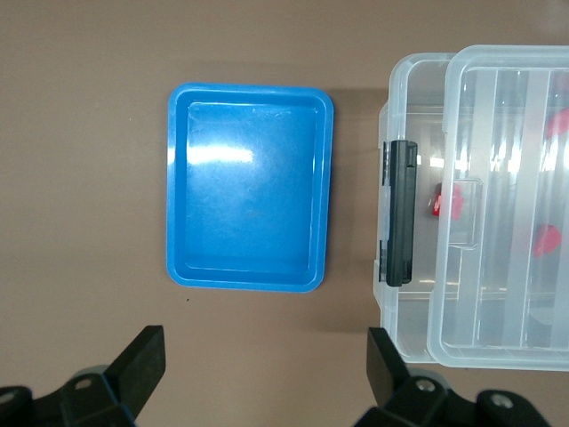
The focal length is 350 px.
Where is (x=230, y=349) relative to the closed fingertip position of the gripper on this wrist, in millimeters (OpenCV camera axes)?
(-92, 176, 457)

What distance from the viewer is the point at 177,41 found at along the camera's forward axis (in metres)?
0.561

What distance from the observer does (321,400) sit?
632 millimetres

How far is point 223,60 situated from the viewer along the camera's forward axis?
0.565 metres

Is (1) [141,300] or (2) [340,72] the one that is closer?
(2) [340,72]

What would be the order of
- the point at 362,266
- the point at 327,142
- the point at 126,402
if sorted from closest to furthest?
the point at 126,402
the point at 327,142
the point at 362,266

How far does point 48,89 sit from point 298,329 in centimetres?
59.1

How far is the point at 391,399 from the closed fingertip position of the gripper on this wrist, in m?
0.076

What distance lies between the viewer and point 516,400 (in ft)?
0.308

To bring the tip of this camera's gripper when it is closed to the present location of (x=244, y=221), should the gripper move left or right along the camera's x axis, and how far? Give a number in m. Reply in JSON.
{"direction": "left", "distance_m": 0.063}

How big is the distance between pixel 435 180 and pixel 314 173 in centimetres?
20.6

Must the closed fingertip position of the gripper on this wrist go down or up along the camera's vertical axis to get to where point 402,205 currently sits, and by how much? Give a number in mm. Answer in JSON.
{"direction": "up", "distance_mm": 76}

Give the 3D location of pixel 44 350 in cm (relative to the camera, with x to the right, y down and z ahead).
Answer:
(-44.4, 24.4, 62.3)

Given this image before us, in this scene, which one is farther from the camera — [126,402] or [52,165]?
[52,165]

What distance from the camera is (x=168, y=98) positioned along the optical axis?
0.572 m

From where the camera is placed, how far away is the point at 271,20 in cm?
55.7

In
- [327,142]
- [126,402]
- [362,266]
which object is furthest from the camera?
[362,266]

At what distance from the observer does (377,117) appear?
22.58 inches

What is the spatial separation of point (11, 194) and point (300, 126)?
513 millimetres

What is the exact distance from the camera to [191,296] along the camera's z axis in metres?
0.610

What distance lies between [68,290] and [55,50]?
1.342ft

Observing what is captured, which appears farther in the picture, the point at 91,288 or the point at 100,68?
the point at 91,288

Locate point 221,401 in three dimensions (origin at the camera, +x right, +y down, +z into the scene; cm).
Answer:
(-12.1, 34.1, 63.3)

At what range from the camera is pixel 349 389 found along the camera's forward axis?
2.064ft

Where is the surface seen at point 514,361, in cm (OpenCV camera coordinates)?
(29.2, 18.5, 43.9)

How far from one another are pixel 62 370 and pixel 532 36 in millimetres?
999

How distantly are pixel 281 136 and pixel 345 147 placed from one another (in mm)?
109
